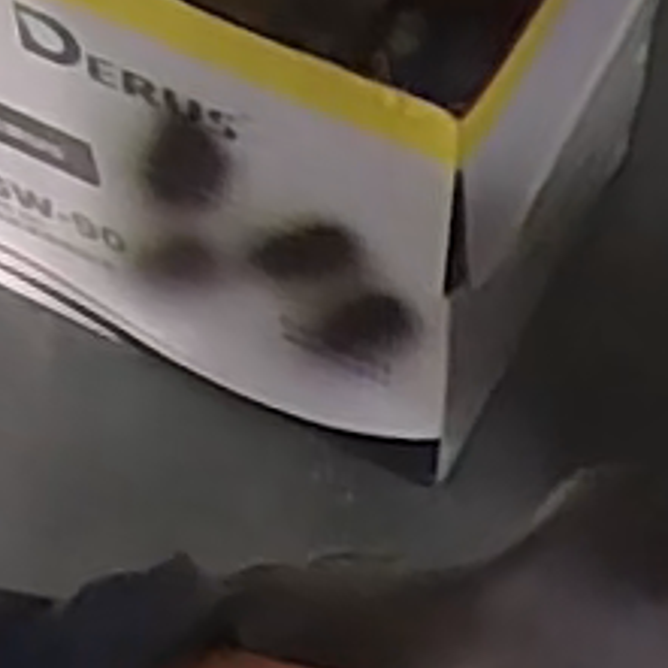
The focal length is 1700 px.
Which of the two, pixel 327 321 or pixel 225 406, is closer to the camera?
pixel 327 321

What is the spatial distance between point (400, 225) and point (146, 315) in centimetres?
27.9

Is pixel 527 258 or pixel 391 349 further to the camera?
pixel 527 258

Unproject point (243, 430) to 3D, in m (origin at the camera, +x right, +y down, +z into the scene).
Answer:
(-0.053, 0.057, 1.025)

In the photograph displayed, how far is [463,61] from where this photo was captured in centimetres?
100.7

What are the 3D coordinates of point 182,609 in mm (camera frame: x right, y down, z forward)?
(-39, 72, 457)

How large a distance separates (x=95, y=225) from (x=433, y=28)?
23.4cm

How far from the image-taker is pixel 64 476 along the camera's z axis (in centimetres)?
108.5

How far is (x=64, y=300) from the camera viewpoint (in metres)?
1.04

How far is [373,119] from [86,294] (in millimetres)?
353

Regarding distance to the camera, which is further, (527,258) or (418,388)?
(527,258)

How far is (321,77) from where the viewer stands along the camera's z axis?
701 mm

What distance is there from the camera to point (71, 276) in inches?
39.56

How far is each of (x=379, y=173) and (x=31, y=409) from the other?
0.42m

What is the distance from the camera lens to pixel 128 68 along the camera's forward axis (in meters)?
0.77

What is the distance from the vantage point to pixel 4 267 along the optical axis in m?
1.05

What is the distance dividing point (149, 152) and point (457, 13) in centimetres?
24.4

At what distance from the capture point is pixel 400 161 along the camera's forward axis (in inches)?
28.25

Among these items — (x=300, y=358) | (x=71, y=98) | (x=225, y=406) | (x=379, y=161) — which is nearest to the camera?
(x=379, y=161)

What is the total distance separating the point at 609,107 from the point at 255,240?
0.870 ft

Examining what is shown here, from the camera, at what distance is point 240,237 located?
0.84 meters

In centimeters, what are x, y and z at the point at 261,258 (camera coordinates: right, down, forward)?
(-3.6, -3.8, 85.3)

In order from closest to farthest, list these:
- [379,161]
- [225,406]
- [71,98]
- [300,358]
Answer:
1. [379,161]
2. [71,98]
3. [300,358]
4. [225,406]
